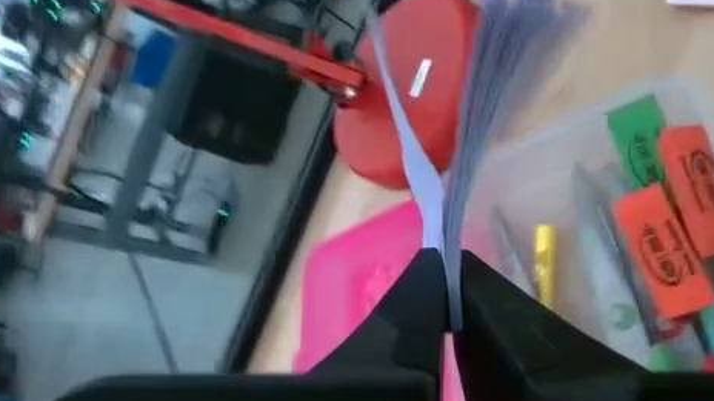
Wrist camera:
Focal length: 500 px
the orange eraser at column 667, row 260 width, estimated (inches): 0.8
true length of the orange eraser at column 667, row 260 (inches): 1.9
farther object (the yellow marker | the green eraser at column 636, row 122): yellow marker
